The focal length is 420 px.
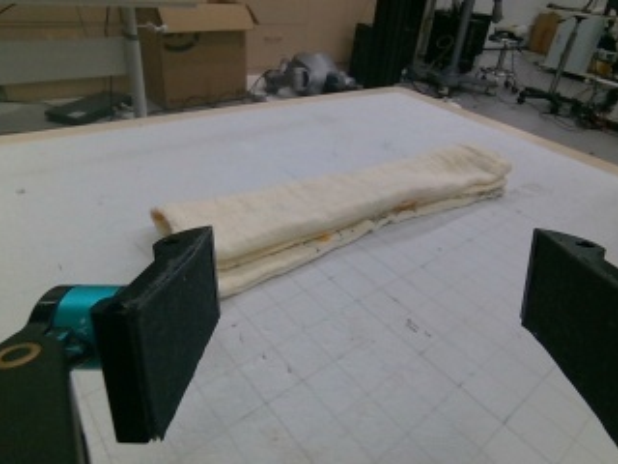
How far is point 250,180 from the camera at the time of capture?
35.3 cm

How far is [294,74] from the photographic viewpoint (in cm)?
249.5

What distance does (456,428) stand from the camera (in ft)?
0.587

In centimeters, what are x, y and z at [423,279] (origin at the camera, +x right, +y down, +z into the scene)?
(7.3, 3.0, 26.4)

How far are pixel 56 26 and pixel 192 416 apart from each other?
2.175 metres

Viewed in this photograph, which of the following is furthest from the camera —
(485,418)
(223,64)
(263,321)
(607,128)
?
(607,128)

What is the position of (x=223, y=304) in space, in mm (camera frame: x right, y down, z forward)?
(-46, 39, 231)

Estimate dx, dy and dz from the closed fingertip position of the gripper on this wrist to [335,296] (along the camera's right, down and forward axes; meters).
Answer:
(0.000, 0.030, 0.131)

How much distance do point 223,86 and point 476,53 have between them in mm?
2178

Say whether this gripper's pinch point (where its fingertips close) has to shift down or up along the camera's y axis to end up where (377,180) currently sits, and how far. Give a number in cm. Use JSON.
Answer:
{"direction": "up", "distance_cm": 4.8}

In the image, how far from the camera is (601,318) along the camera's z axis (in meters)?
0.073

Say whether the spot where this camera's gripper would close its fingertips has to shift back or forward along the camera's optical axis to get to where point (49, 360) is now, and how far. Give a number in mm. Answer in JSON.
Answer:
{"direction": "back", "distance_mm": 52}

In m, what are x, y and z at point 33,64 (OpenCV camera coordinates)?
(-1.029, -0.627, 1.615)

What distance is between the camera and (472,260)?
287mm

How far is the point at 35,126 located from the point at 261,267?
2.216 m

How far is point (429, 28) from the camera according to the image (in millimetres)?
3438

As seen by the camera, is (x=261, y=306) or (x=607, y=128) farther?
(x=607, y=128)

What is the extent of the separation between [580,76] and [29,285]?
170.67 inches

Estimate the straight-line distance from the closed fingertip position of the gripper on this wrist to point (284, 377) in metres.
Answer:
0.105

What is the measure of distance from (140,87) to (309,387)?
195.0cm

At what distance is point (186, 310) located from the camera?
0.083 metres

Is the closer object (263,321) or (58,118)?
(263,321)

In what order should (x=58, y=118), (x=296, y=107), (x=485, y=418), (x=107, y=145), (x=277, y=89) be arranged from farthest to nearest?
(x=277, y=89) → (x=58, y=118) → (x=296, y=107) → (x=107, y=145) → (x=485, y=418)

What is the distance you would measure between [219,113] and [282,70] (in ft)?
7.461

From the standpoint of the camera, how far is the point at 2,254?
251mm

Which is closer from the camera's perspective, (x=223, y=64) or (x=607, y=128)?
(x=223, y=64)

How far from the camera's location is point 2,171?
0.331 metres
